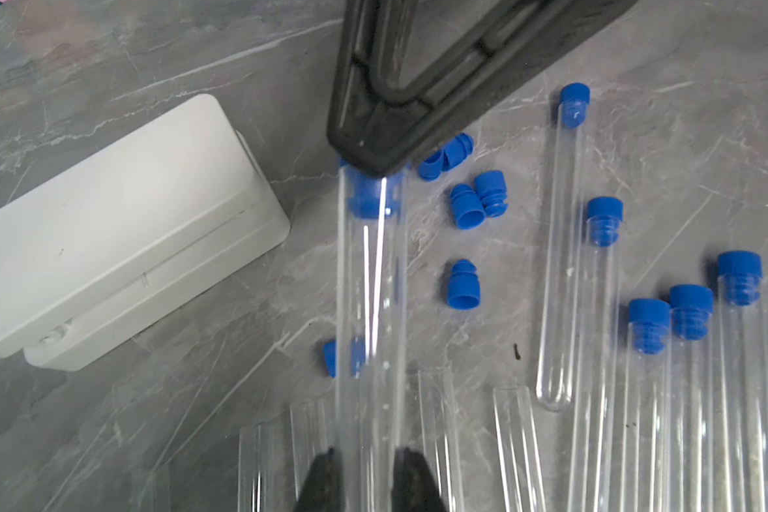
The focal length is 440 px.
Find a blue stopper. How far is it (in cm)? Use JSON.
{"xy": [465, 283], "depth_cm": 20.4}
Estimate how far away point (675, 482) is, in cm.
17.5
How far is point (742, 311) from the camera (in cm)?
19.5
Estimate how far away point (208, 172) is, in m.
0.199
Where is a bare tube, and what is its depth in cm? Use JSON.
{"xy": [512, 406], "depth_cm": 19.3}
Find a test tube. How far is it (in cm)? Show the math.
Pixel: (564, 212)
Endpoints: (553, 411), (573, 83)
Size in the image = sqrt((573 - 553)**2 + (411 - 83)**2) = 329 px
Physical size ~ 15.9 cm
Distance from the camera = focal length * physical size / size in the image = 440 * 15.9 / 329 = 21.3 cm
